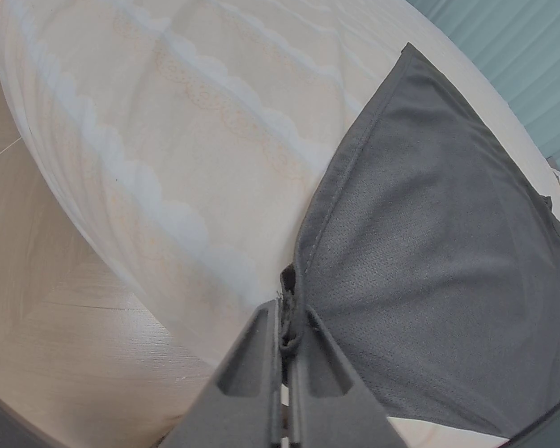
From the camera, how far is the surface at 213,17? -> 5 inches
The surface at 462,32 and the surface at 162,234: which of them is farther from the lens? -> the surface at 462,32
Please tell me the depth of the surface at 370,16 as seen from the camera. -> 12 inches
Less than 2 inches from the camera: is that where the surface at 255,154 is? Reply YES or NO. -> NO
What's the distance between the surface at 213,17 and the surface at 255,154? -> 5 inches
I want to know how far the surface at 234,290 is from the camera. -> 4 inches
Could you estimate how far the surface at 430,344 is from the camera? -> 5 inches
